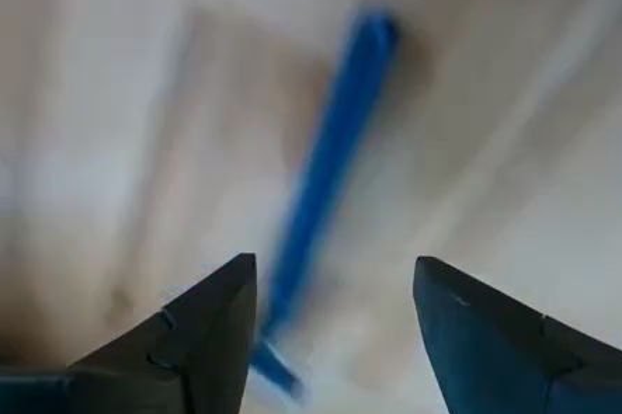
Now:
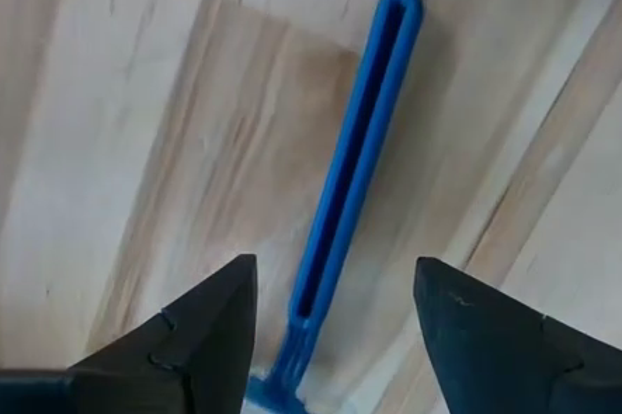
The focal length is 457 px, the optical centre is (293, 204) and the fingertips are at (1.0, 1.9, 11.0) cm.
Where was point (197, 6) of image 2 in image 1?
[185, 12]
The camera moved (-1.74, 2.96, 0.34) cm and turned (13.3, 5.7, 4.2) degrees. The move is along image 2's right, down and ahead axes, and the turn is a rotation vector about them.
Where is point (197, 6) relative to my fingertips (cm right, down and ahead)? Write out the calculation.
Same point in image 1: (185, 12)
Lens distortion: small
With the camera's turn undone = (185, 12) rotated by (-13.3, -5.7, -4.2) degrees = (135, 133)
Disparity in y = 133 - 6 = 127 px
Pixels from centre = 133 - 204 = -71 px
Depth = (focal length * move down - pixels from centre * move ahead) / disparity = (457 * 2.96 - (-71) * 0.34) / 127 = (1352.72 - (-24.14)) / 127 = 1376.86 / 127 = 10.8 cm
Right of the camera = (x - centre x) * depth / focal length = (197 - 293) * 10.8 / 457 = -2.3 cm
Down from the camera = (y - centre y) * depth / focal length = (6 - 204) * 10.8 / 457 = -4.7 cm
From the fingertips = (right, down, depth) - fingertips = (-2.3, -4.7, 10.8) - (1.0, 1.9, 11.0) = (-3.3, -6.6, -0.2) cm
Would the fingertips close on that exact spot? no
